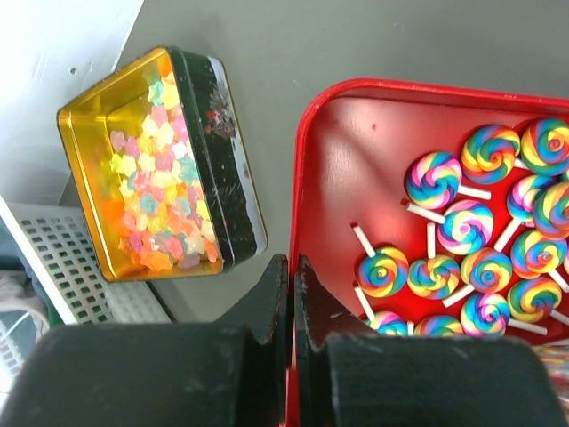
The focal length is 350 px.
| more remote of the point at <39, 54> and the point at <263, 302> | the point at <39, 54> |
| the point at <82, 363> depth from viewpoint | 1.2 in |
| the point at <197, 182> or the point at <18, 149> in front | the point at <197, 182> |
